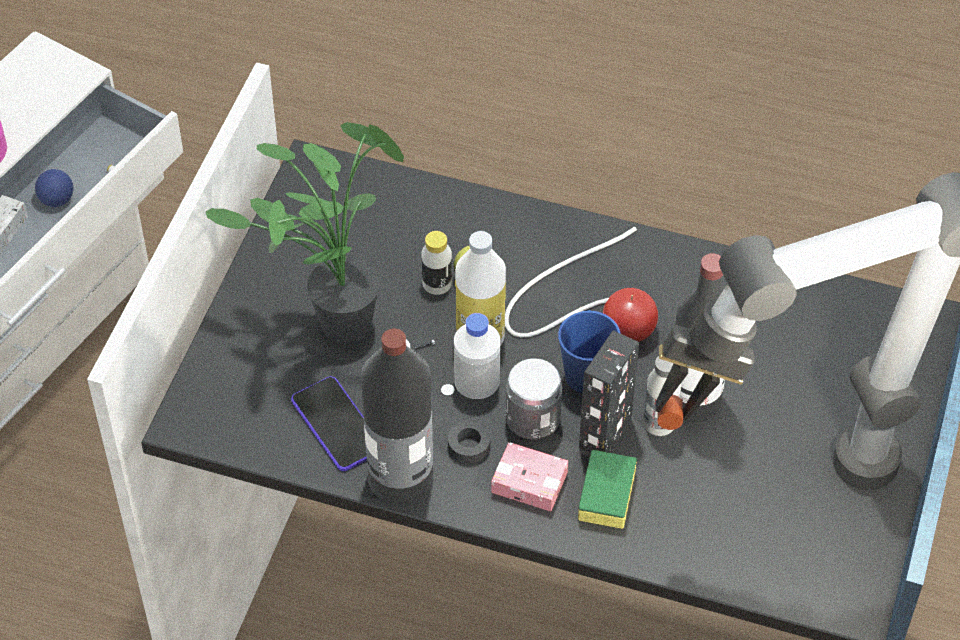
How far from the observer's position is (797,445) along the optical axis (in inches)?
113.53

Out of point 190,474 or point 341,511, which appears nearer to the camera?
point 190,474

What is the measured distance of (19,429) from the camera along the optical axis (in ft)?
13.165

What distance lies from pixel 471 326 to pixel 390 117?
67.96 inches

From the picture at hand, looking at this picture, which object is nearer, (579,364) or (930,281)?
(930,281)

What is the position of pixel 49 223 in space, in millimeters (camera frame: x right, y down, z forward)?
(-755, -169, 3725)

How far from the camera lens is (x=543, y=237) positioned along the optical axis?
3.104 meters

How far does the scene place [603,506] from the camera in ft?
9.141

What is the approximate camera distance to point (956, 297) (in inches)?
165.67

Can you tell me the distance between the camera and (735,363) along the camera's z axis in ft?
8.302

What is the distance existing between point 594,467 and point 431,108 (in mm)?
1826

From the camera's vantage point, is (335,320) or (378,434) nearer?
(378,434)

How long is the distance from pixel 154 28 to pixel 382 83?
53.0 centimetres

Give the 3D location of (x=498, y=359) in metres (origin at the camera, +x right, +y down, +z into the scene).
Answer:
(0.025, 0.054, 2.888)

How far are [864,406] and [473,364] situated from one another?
52.3 cm

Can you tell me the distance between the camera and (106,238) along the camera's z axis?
4028 mm

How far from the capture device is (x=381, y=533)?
12.716 ft
